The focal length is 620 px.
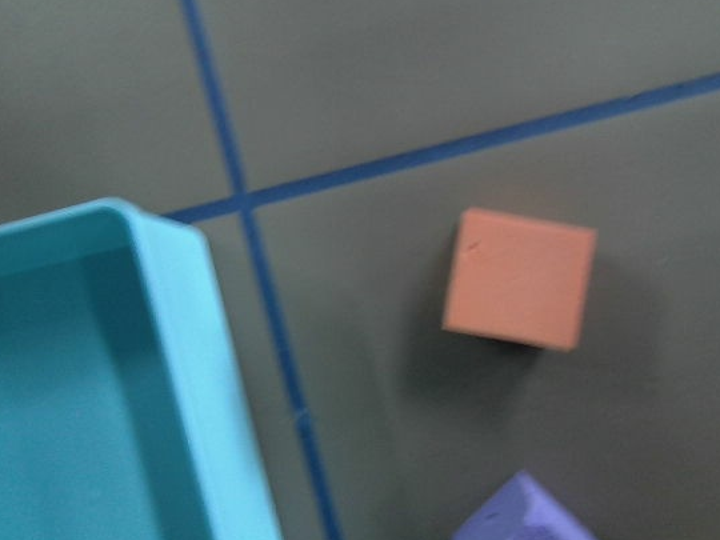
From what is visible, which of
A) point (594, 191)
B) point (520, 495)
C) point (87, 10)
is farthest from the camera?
point (87, 10)

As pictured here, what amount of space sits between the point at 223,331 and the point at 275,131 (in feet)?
0.413

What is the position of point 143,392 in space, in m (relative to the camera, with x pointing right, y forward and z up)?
(-0.136, 0.391, -0.077)

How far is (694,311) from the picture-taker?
359 mm

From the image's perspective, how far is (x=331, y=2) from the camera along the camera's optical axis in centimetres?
37.2

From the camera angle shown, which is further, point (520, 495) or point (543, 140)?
point (543, 140)

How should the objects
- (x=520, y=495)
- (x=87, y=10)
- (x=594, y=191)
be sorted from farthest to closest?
(x=87, y=10)
(x=594, y=191)
(x=520, y=495)

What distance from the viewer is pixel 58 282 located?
0.392m

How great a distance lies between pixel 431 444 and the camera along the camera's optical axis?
1.233ft

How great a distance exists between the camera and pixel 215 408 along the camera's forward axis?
0.334 m

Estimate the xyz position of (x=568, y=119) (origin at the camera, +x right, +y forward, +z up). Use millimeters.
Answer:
(123, 362, 89)

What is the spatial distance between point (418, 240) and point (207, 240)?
129mm

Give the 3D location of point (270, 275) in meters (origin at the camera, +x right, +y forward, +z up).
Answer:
(-0.055, 0.381, -0.003)

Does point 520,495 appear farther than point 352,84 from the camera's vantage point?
No

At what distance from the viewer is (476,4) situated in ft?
1.194

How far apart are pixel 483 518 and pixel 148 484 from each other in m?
0.208

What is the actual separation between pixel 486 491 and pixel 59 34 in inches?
15.16

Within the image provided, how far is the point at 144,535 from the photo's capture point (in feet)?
1.293

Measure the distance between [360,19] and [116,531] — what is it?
353 millimetres

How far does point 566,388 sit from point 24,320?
13.31 inches

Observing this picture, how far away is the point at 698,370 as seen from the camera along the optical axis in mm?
360

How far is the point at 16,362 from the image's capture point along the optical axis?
39.7 centimetres

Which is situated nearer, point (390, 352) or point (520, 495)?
point (520, 495)
